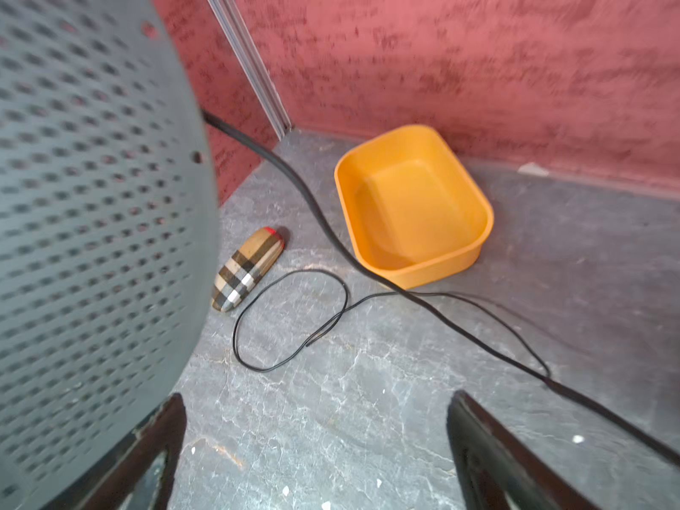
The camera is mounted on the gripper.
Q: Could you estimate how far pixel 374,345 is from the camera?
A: 14.6 inches.
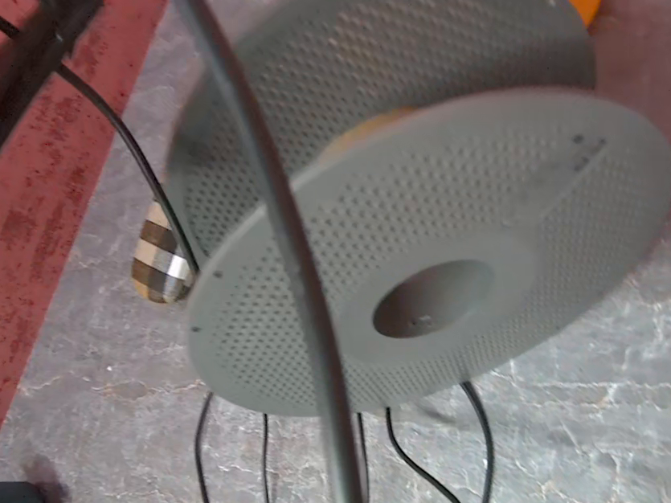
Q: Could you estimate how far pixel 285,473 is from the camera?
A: 14.4 inches.
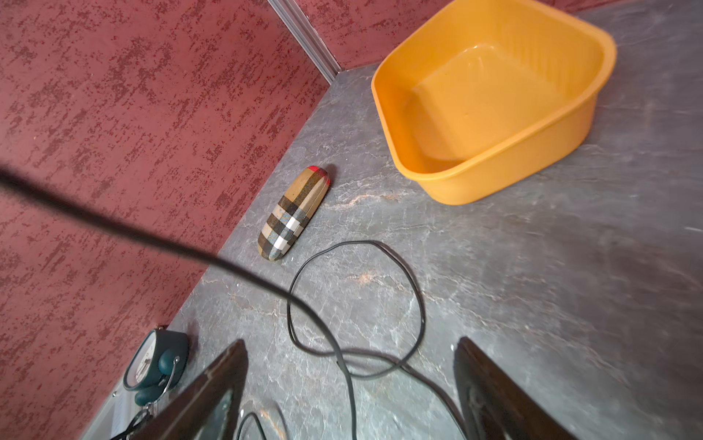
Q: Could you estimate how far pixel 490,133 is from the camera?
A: 10.3 inches.
